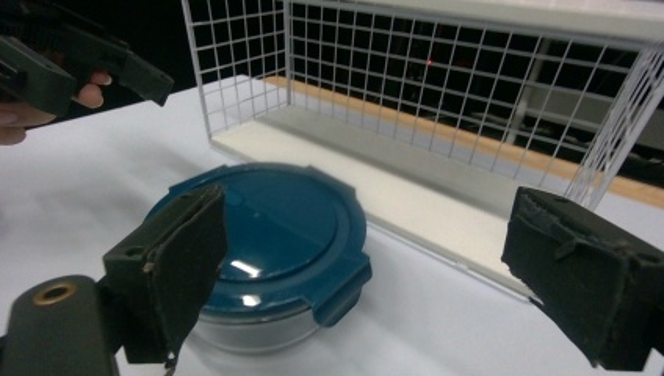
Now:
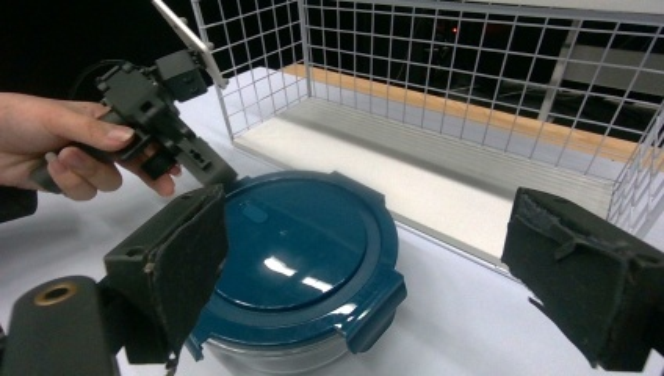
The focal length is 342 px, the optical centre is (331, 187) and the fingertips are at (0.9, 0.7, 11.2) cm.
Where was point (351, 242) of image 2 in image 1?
[322, 225]
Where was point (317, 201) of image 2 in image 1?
[290, 189]
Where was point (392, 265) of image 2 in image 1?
[359, 247]
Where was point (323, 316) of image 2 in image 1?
[292, 288]
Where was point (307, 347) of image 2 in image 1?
[275, 315]
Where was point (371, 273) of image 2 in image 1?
[340, 253]
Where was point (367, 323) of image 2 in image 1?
[333, 297]
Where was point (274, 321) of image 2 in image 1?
[244, 290]
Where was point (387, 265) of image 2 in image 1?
[355, 247]
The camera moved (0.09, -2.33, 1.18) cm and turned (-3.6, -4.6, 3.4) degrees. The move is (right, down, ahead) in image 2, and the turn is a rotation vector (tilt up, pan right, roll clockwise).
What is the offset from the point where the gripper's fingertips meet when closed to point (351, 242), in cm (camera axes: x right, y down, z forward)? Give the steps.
In image 1: (322, 225)
Lens distortion: small
Corrected for the turn = (322, 225) rotated by (3.6, 4.6, -3.4) degrees = (351, 203)
Parallax in y = 203 - 242 = -39 px
Pixels from centre = 203 - 187 = 16 px
Depth = (focal length × move down - pixels from centre × move ahead) / parallax = (342 × (-2.33) - 16 × 1.18) / (-39) = (-796.86 - 18.88) / (-39) = -815.74 / (-39) = 20.9 cm
Right of the camera = (x - centre x) × depth / focal length = (351 - 331) × 20.9 / 342 = 1.2 cm
Down from the camera = (y - centre y) × depth / focal length = (242 - 187) × 20.9 / 342 = 3.4 cm
Offset = (right, down, depth) - fingertips = (1.2, 3.4, 20.9) - (0.9, 0.7, 11.2) = (0.3, 2.7, 9.7) cm
Would the fingertips close on that exact spot? no
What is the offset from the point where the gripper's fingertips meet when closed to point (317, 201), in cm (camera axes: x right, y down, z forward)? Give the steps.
In image 1: (290, 189)
Lens distortion: small
Corrected for the turn = (290, 189) rotated by (3.6, 4.6, -3.4) degrees = (317, 169)
Parallax in y = 169 - 201 = -32 px
Pixels from centre = 169 - 187 = -18 px
Depth = (focal length × move down - pixels from centre × move ahead) / parallax = (342 × (-2.33) - (-18) × 1.18) / (-32) = (-796.86 - (-21.24)) / (-32) = -775.62 / (-32) = 24.2 cm
Right of the camera = (x - centre x) × depth / focal length = (317 - 331) × 24.2 / 342 = -1.0 cm
Down from the camera = (y - centre y) × depth / focal length = (201 - 187) × 24.2 / 342 = 1.0 cm
Offset = (right, down, depth) - fingertips = (-1.0, 1.0, 24.2) - (0.9, 0.7, 11.2) = (-1.9, 0.3, 13.0) cm
Would the fingertips close on that exact spot? no
